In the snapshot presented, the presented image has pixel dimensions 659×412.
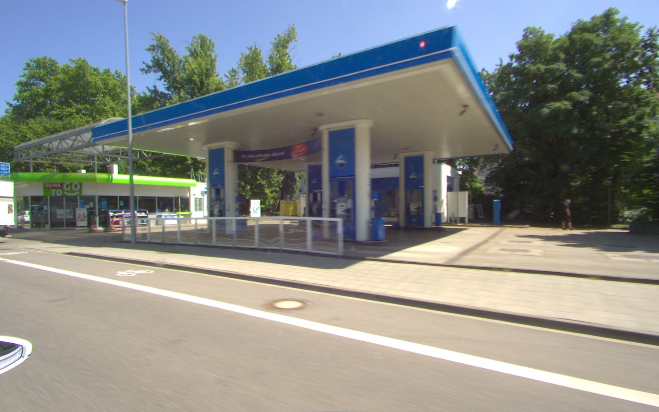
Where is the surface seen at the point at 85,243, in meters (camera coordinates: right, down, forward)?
(-11.44, 1.43, 15.81)

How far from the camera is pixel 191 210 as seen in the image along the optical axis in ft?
104

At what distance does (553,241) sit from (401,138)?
8.04 meters

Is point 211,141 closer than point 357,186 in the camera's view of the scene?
No

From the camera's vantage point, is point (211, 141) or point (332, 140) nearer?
point (332, 140)

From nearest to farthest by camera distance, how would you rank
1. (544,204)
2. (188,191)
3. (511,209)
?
(544,204) → (511,209) → (188,191)

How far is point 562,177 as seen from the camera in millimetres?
25005

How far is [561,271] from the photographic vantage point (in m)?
7.82

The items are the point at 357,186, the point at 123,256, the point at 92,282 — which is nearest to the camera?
the point at 92,282

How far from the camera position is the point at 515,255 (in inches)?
405

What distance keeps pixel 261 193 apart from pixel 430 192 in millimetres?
23922

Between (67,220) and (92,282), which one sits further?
(67,220)

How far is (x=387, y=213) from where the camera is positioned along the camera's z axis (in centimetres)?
2825

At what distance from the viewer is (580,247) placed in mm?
12664

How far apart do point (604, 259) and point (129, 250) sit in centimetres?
1548

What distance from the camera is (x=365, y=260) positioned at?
9066mm

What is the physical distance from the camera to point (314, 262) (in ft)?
29.8

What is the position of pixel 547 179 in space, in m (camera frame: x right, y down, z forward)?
(16.94, -2.44, 26.19)

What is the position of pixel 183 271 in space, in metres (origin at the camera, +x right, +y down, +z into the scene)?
(-3.86, 1.50, 8.91)

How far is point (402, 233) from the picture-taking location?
61.7ft

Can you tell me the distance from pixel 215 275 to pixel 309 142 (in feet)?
26.2

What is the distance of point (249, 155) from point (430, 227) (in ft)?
38.0

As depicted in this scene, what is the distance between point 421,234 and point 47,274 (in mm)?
15775
